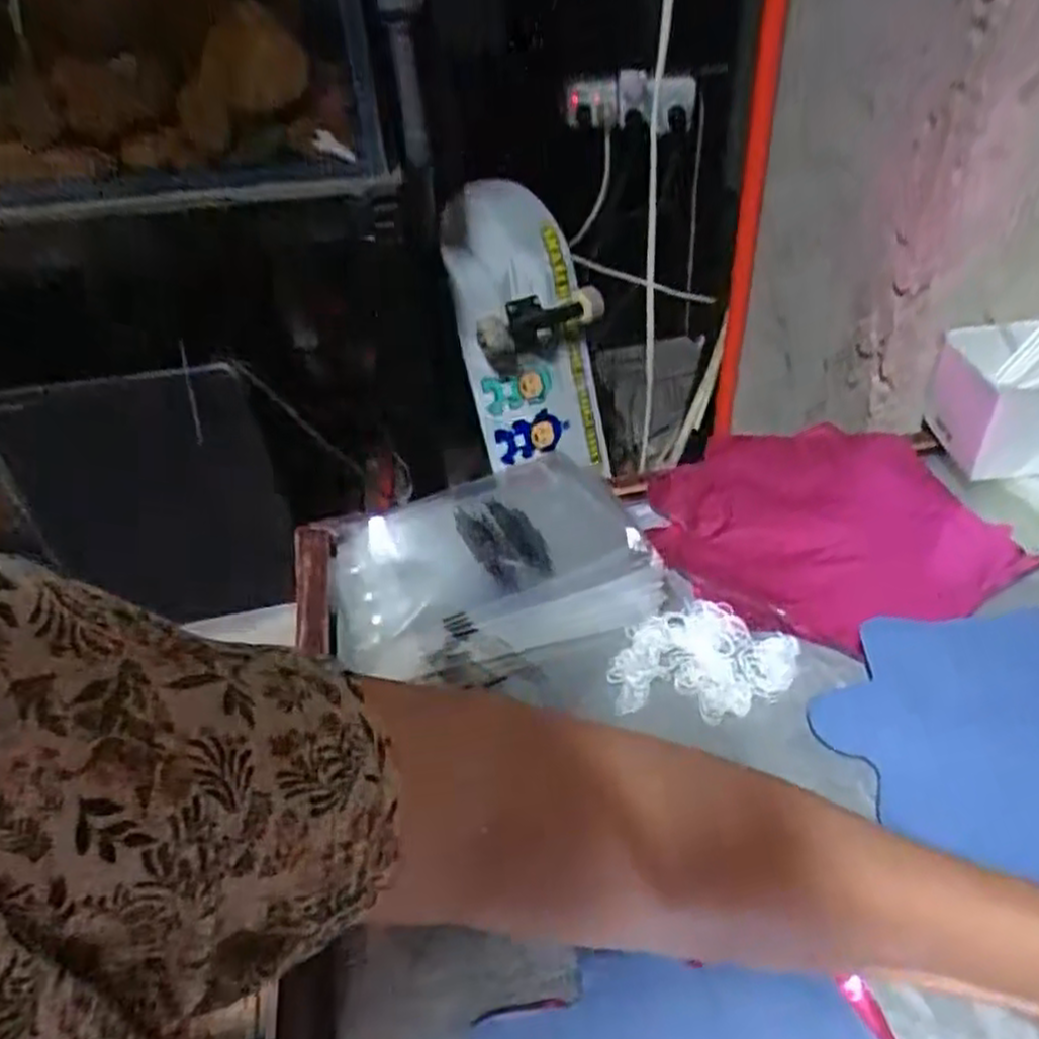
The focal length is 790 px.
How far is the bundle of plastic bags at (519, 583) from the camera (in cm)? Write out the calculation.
Edges: (336, 644), (635, 534)
Real span ≈ 21.6 cm
Apparent span = √((635 - 336)² + (644 - 534)²) = 319 px
Distance = focal length × real span / apparent span = 790 × 21.6 / 319 = 53.5 cm
